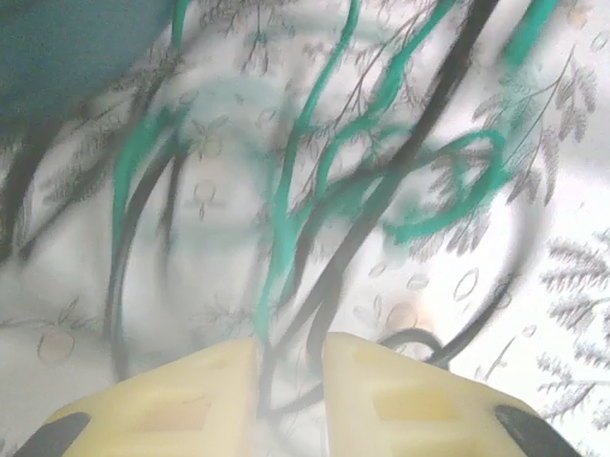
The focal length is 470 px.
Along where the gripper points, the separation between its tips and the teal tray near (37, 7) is 1.4 cm.
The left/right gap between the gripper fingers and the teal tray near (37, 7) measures 4.3 cm left.
